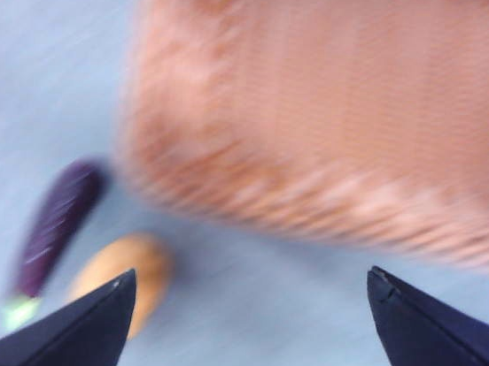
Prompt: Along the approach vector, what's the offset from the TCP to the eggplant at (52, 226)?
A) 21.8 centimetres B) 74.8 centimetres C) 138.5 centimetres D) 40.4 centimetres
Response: A) 21.8 centimetres

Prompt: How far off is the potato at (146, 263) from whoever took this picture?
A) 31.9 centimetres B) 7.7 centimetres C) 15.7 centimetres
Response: A) 31.9 centimetres

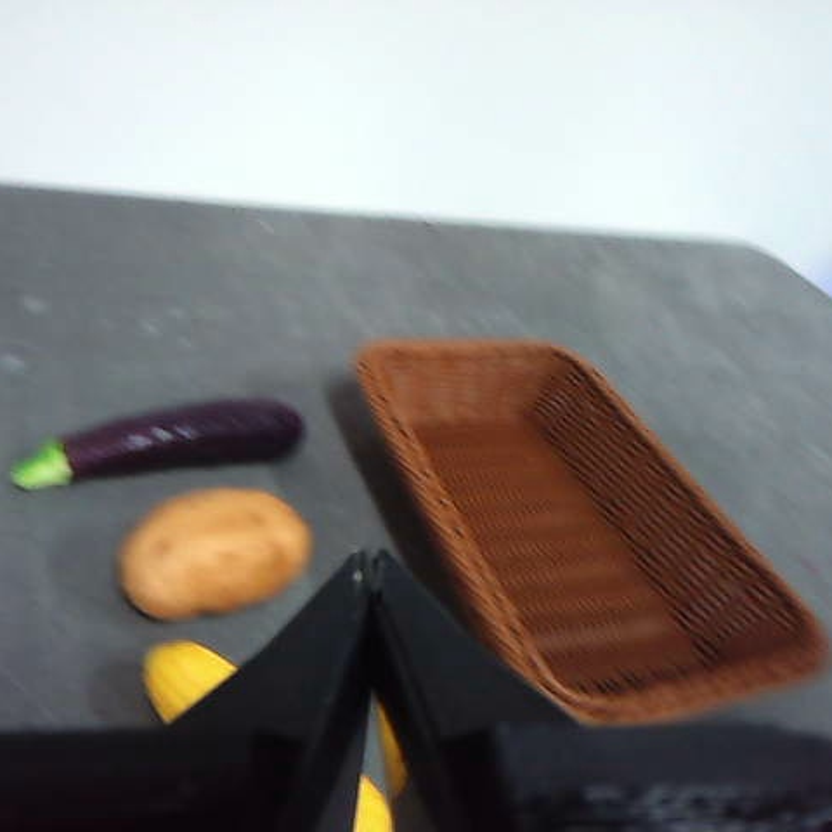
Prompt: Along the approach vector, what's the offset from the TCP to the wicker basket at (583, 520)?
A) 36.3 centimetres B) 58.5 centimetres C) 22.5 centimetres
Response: A) 36.3 centimetres

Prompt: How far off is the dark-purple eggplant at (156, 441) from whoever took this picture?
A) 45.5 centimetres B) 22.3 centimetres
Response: A) 45.5 centimetres

